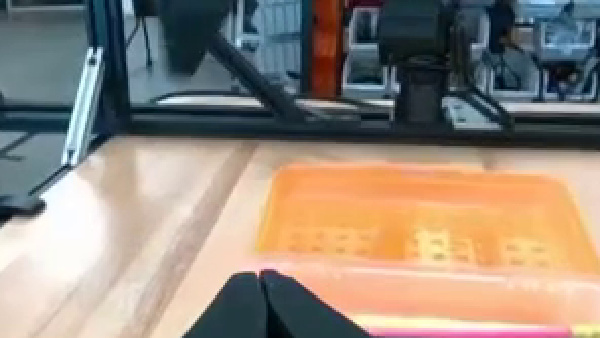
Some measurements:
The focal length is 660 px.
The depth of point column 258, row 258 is 46.7 centimeters.
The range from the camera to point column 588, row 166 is 68.8 centimeters.
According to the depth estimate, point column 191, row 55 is 34.4 centimeters from the camera.
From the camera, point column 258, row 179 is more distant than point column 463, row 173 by 10.9 centimeters.
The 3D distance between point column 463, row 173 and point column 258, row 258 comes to 18.2 centimeters.
